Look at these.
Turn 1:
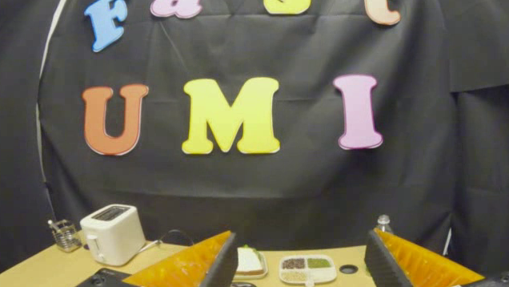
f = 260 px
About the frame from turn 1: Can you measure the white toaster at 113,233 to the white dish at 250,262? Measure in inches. 16.3 inches.
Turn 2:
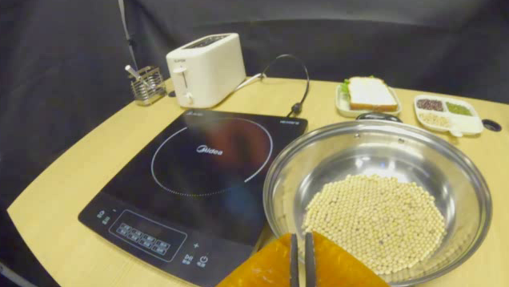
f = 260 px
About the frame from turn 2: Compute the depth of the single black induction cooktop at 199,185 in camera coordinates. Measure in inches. 13.2 inches.
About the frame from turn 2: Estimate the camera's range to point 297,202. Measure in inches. 12.8 inches.
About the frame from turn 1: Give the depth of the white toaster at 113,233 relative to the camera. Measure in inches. 24.8 inches.
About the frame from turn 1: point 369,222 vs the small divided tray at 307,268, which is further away Point 369,222.
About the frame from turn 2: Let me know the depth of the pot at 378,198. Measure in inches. 12.3 inches.
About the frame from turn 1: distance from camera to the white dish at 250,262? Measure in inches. 26.6 inches.
